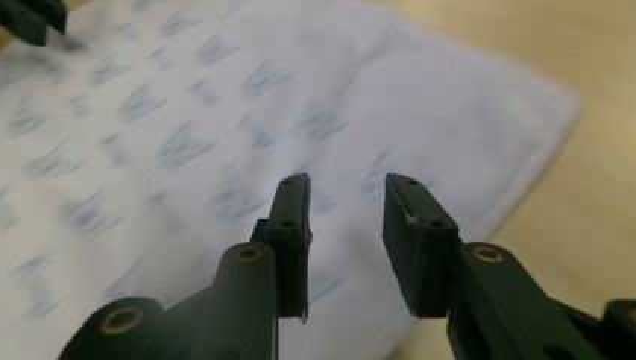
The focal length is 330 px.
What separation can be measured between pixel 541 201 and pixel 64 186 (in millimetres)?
237

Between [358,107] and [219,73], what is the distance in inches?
3.72

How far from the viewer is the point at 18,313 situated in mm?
146

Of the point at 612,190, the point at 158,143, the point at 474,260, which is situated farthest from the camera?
the point at 158,143

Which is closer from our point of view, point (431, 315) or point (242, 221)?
point (431, 315)

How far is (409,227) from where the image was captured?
0.08m

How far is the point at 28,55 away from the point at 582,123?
1.209ft

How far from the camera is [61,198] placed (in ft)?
0.58

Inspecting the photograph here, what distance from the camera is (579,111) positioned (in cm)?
15.6

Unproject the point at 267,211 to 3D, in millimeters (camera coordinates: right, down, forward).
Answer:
(-23, 15, 153)

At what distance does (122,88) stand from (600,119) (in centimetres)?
27.0

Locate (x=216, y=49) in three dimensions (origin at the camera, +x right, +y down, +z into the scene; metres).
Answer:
(-0.069, -0.088, 0.222)

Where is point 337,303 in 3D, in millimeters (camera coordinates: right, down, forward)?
(8, 48, 129)

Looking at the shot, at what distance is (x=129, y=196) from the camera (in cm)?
17.0

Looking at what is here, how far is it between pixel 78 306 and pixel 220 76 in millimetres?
143

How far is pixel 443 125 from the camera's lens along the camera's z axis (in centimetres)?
16.4

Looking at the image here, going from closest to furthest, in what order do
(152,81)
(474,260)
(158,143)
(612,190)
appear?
(474,260)
(612,190)
(158,143)
(152,81)

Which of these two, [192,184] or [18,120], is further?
[18,120]

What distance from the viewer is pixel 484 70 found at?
17.8cm

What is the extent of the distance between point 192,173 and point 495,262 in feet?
0.48

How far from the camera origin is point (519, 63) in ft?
0.58

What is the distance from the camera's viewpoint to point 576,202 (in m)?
0.14
